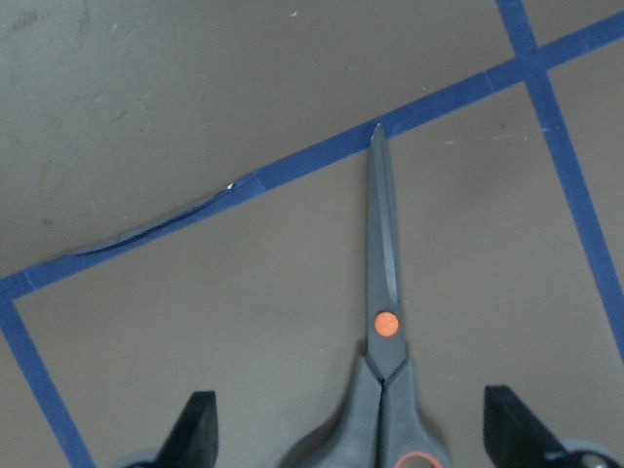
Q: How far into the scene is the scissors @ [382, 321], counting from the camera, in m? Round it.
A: 0.19 m
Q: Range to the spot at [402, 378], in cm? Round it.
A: 19 cm
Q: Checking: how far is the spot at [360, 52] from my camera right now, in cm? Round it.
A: 18 cm
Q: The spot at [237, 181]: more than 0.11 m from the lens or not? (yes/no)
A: Yes
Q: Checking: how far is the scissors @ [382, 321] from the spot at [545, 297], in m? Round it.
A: 0.07 m
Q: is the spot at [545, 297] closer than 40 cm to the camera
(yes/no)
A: Yes
